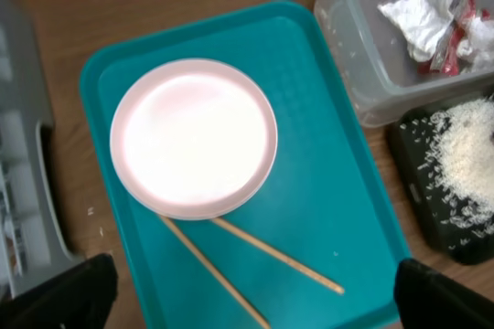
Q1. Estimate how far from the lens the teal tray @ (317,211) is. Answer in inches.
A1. Somewhere near 14.1 inches.

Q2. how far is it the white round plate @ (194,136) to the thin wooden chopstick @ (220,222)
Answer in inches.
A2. ~4.1 inches

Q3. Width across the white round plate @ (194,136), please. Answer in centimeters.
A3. The white round plate @ (194,136): about 18.9 centimeters.

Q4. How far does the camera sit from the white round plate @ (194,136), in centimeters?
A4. Looks like 35.1 centimeters.

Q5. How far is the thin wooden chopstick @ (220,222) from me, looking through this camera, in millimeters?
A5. Its depth is about 344 millimeters.

